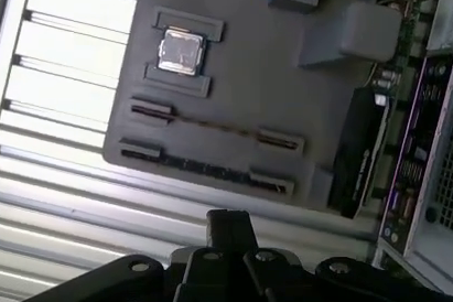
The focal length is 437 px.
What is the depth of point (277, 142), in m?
0.351
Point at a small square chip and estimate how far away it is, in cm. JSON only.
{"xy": [181, 52], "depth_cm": 35.2}
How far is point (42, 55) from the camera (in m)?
0.372
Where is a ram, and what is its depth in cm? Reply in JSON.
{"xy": [208, 169], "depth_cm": 36.3}
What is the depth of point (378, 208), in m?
0.377
